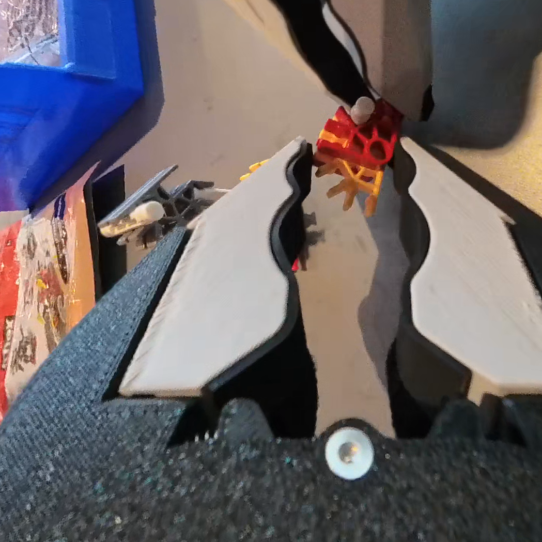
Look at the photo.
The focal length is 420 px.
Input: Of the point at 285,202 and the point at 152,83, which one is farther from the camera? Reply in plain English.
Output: Probably the point at 152,83.
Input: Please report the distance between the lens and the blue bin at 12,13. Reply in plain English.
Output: I'd estimate 12.8 inches.
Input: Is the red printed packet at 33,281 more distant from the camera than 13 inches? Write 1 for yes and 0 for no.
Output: 1
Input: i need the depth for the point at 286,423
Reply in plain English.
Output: It's 7.4 inches away.
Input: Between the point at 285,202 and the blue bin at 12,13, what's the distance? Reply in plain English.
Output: That's roughly 13.6 inches.
